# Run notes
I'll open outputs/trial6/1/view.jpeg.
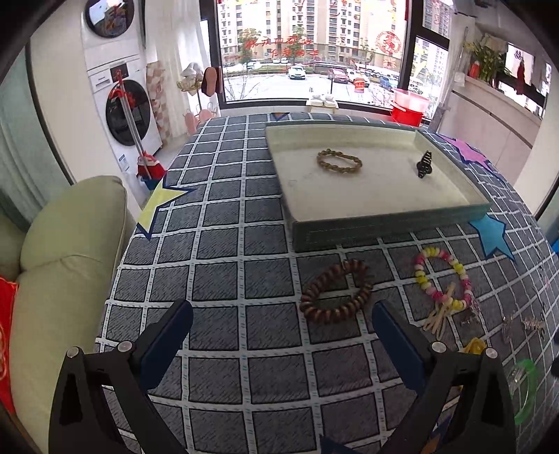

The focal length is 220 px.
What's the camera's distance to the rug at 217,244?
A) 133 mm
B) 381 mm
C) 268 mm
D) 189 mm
D

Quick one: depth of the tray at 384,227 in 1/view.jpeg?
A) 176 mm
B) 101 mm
A

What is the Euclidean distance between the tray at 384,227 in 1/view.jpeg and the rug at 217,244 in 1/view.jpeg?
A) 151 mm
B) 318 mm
A

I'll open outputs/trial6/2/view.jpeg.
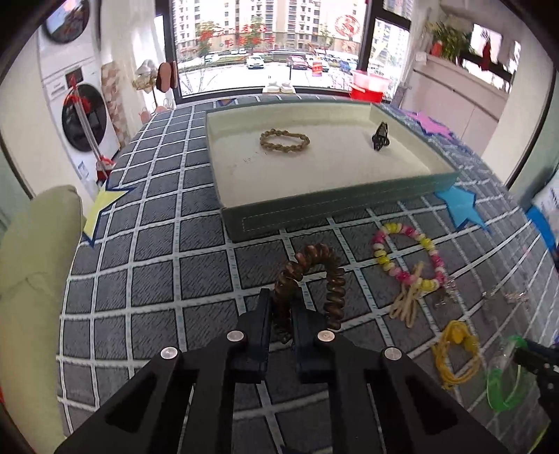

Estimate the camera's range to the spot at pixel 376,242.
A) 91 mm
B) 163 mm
B

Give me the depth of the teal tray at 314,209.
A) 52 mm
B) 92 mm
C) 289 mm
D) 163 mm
D

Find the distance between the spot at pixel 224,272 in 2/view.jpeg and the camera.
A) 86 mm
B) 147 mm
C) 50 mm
B

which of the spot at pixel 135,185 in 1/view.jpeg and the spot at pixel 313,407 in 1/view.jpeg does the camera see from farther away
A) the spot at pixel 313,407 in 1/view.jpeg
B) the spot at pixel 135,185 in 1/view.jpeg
B

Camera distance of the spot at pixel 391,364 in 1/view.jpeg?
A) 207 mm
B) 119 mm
B

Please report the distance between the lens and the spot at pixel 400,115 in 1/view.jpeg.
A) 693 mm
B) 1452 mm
B

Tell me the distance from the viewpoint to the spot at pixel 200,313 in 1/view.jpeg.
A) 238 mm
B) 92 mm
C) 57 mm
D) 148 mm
D

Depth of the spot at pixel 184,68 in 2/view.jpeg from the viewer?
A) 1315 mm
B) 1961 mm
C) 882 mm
A

